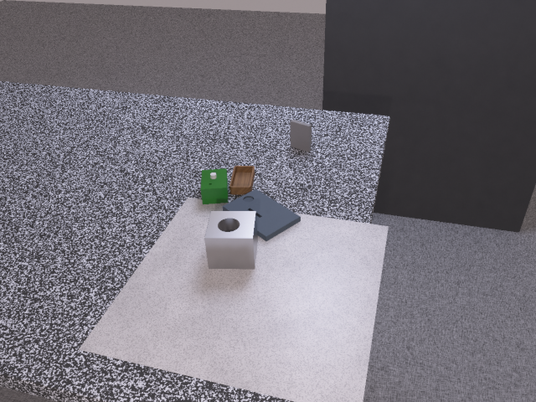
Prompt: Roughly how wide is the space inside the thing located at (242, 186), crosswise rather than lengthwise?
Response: about 1.4 inches

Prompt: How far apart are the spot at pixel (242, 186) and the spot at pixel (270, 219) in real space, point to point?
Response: about 4.4 inches

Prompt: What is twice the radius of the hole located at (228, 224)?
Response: about 1.4 inches

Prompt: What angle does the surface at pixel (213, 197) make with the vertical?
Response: about 0°

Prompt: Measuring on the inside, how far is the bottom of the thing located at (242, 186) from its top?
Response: about 0.6 inches

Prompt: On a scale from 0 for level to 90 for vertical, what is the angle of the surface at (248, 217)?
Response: about 0°

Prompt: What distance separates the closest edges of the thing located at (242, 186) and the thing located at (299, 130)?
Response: about 5.3 inches

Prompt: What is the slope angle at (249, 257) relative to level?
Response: about 90°

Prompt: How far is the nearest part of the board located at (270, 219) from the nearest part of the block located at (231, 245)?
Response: about 0.3 inches

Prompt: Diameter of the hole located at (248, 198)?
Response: about 0.8 inches

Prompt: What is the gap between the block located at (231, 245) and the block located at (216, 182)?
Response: about 4.3 inches

